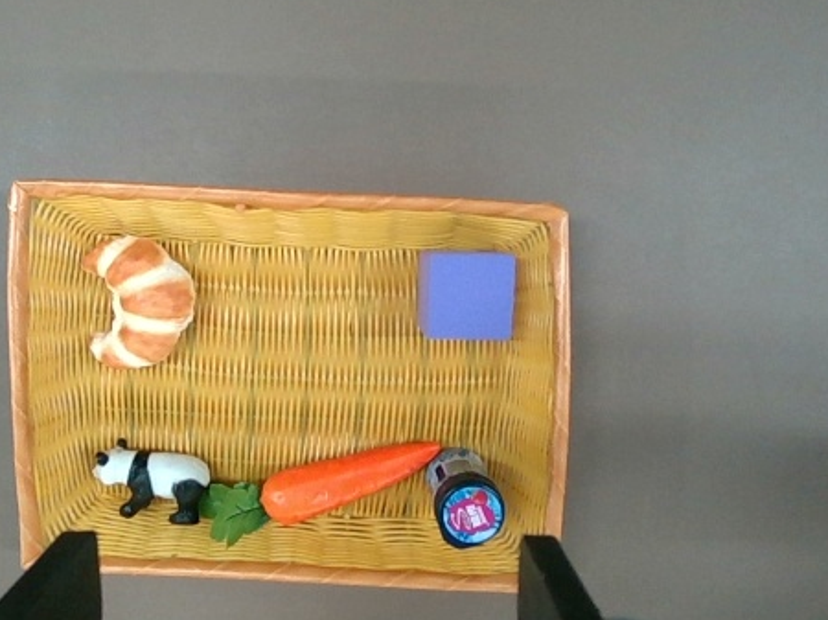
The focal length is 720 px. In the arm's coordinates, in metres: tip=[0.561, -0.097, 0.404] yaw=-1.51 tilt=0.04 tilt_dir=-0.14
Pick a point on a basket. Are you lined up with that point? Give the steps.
Basket: at (304, 363)
Spot straight below the gripper: (337, 363)
Gap right in the picture: about -0.026 m
Gap up in the picture: about 0.001 m
Picture right, in the arm's axes = (cos(yaw), sin(yaw)) = (cos(-1.51), sin(-1.51)) = (0.061, -0.998)
Picture up, in the arm's axes = (-sin(yaw), cos(yaw)) = (0.998, 0.061)
Move = gap right * picture right + gap up * picture up = -0.026 * (0.061, -0.998) + 0.001 * (0.998, 0.061) = (-0.001, 0.026) m
Goal = tip + move = (0.561, -0.097) + (-0.001, 0.026) = (0.560, -0.071) m
Length of the move = sqrt((-0.001)^2 + 0.026^2) = 0.026 m
Lined up (within 0.02 m)? 0.026 >= 0.02, so no
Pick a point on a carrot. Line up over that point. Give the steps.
Carrot: at (304, 492)
Spot straight below the gripper: (337, 363)
Gap right in the picture: about -0.027 m
Gap up in the picture: about -0.094 m
Picture right, in the arm's axes = (cos(yaw), sin(yaw)) = (cos(-1.51), sin(-1.51)) = (0.061, -0.998)
Picture up, in the arm's axes = (-sin(yaw), cos(yaw)) = (0.998, 0.061)
Move = gap right * picture right + gap up * picture up = -0.027 * (0.061, -0.998) + (-0.094) * (0.998, 0.061) = (-0.095, 0.021) m
Goal = tip + move = (0.561, -0.097) + (-0.095, 0.021) = (0.466, -0.076) m
Length of the move = sqrt((-0.095)^2 + 0.021^2) = 0.097 m
Lined up before moving (within 0.02 m)? 0.097 >= 0.02, so no
